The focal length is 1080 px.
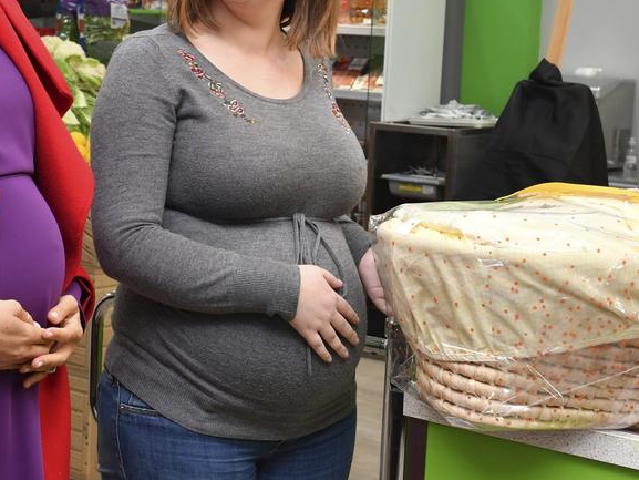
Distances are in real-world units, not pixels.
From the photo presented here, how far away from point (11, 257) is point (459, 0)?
523 cm

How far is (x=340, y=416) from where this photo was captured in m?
1.65

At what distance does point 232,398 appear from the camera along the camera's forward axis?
1.49 meters

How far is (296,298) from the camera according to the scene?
146 cm

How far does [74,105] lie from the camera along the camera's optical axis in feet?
10.8

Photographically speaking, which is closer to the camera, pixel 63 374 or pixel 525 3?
pixel 63 374

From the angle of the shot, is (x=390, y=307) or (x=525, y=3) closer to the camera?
(x=390, y=307)

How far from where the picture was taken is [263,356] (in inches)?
58.4

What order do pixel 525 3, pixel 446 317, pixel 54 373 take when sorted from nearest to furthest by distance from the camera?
pixel 446 317 → pixel 54 373 → pixel 525 3

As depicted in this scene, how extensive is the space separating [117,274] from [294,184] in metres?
0.28

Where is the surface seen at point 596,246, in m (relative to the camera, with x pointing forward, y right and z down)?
(1.16, 0.29, 0.01)

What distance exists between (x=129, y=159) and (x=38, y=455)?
0.40 m

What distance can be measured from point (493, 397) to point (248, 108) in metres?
0.56

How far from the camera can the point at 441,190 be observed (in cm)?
550

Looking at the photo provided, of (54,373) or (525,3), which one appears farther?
(525,3)

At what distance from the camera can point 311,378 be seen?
59.9 inches

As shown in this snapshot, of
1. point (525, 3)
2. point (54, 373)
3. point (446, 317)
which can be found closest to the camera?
point (446, 317)

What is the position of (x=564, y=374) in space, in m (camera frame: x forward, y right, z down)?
(1.21, 0.27, 0.15)

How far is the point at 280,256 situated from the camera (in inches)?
59.4

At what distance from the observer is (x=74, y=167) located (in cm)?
141

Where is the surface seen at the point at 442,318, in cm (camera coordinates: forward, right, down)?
(120, 13, 9)

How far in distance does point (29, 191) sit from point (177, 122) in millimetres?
241

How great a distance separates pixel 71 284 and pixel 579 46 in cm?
485
